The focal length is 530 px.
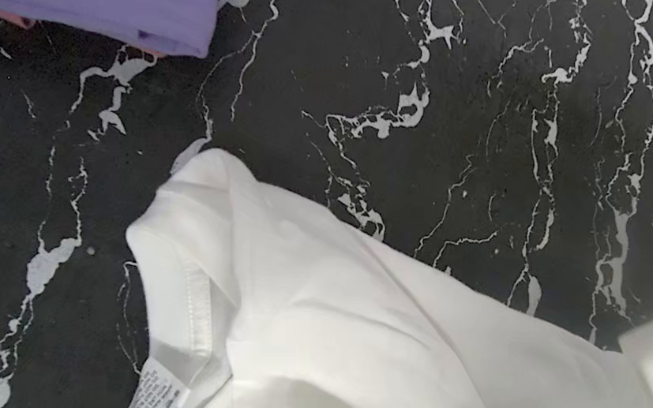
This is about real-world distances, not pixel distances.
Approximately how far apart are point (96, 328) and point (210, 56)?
0.138 metres

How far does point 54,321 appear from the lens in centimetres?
26.2

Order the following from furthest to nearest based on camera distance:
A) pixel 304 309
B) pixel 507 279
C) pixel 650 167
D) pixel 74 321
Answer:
1. pixel 650 167
2. pixel 507 279
3. pixel 74 321
4. pixel 304 309

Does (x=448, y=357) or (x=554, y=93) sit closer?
(x=448, y=357)

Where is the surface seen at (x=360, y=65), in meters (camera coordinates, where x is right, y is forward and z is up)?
(0.022, 0.315, 0.072)

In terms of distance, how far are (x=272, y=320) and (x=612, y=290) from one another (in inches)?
7.99

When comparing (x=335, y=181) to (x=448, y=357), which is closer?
(x=448, y=357)

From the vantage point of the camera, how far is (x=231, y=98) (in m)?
0.301

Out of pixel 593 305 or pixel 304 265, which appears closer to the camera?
pixel 304 265

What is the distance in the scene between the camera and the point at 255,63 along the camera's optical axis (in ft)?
1.009

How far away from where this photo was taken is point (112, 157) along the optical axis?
0.286m

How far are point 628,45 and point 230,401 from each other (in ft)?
1.067

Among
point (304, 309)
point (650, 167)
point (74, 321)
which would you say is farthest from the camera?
point (650, 167)

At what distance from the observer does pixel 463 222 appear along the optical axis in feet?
0.966

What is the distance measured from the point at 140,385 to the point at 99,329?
0.115 feet

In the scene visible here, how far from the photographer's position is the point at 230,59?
1.006ft

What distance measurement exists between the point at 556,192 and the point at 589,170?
3.0 centimetres

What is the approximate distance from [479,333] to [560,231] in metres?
0.086

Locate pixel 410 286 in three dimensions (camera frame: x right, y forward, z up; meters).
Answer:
(0.044, 0.266, -0.039)

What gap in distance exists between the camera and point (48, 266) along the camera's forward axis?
269 millimetres

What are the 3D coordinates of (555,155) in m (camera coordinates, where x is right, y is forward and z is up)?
(0.142, 0.313, 0.029)

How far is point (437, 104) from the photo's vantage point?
0.314m

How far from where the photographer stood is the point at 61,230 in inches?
10.79
